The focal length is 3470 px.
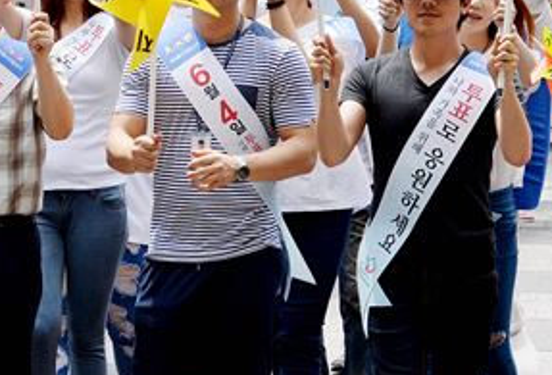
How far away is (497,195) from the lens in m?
12.2

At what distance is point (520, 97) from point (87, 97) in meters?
1.50

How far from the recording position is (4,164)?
1035 cm

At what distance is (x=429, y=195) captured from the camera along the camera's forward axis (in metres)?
10.3

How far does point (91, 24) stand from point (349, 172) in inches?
40.9

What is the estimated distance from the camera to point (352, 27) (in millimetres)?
12511

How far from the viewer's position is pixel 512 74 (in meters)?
10.3

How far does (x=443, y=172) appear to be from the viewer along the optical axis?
33.9 ft

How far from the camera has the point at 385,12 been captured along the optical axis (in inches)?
457

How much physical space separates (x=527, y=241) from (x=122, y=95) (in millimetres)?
12024

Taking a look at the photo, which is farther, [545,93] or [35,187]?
[545,93]

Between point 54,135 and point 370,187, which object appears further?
point 370,187

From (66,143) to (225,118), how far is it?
70.2 inches

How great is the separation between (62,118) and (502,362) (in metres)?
2.28

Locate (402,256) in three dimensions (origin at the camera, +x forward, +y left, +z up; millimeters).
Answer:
(10400, -379, -207)

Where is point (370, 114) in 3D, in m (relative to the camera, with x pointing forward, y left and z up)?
(10.57, -0.29, 0.22)

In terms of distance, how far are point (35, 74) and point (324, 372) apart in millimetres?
2549

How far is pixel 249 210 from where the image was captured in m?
10.2

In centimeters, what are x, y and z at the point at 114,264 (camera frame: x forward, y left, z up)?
(1200, 56, -27)

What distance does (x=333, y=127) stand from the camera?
10.2 meters
